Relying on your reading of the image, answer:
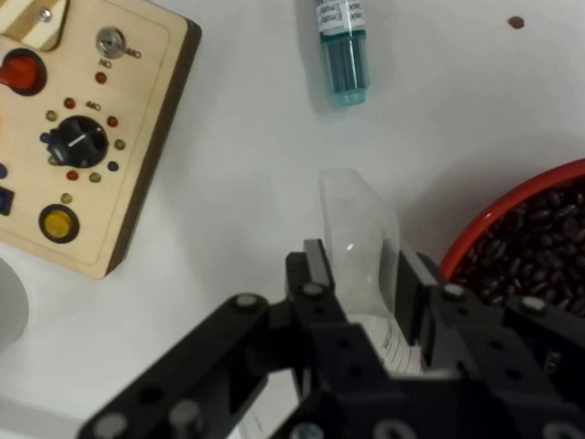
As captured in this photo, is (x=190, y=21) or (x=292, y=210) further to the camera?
(x=292, y=210)

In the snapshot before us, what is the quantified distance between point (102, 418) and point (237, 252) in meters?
0.192

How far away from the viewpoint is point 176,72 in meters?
0.225

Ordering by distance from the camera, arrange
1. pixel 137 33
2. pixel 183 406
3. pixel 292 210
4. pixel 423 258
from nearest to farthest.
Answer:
pixel 183 406 → pixel 423 258 → pixel 137 33 → pixel 292 210

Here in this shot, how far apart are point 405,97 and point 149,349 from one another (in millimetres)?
225

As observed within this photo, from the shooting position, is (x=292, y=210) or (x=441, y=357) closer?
(x=441, y=357)

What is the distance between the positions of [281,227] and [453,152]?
4.13 inches

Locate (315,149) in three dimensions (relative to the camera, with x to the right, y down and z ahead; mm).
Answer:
(13, -39, 253)

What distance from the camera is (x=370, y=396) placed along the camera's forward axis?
0.266ft

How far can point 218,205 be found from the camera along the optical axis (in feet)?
0.867

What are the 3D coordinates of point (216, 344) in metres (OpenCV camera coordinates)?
(-0.018, 0.029, 0.103)

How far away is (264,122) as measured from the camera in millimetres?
251

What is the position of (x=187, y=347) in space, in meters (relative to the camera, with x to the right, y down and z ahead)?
(-0.024, 0.029, 0.101)

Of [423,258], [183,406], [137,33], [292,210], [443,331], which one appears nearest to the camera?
[183,406]

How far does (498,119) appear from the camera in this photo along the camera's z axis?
0.805ft

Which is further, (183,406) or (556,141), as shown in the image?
(556,141)

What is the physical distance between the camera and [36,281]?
0.284 m

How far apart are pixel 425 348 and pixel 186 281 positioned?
184 mm

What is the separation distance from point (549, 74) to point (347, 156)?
110mm

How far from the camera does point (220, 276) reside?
278mm

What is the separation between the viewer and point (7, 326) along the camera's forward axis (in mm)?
278

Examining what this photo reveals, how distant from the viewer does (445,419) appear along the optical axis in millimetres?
86

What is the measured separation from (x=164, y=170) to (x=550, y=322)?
208 millimetres
